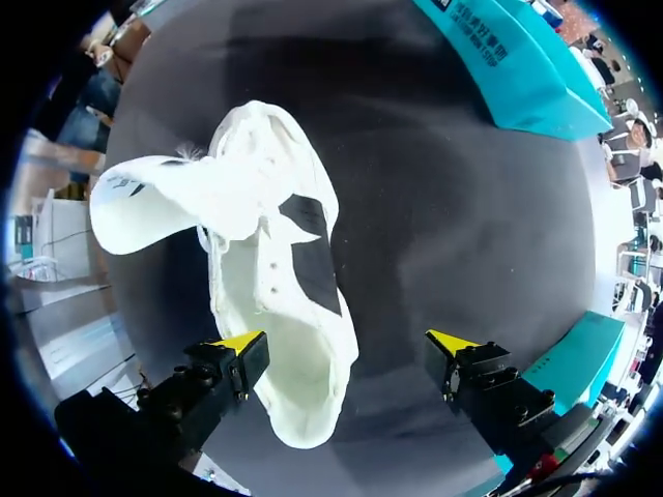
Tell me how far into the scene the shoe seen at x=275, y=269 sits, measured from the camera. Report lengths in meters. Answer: Roughly 0.121 meters from the viewpoint.
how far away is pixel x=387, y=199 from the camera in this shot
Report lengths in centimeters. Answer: I'd say 21.6 centimeters.
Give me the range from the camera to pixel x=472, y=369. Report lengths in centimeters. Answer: About 6.2 centimeters from the camera.
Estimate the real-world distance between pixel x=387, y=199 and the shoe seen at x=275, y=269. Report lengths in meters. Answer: About 0.143 meters.
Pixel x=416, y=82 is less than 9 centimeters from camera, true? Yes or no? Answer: no
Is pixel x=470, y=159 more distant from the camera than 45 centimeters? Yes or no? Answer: no
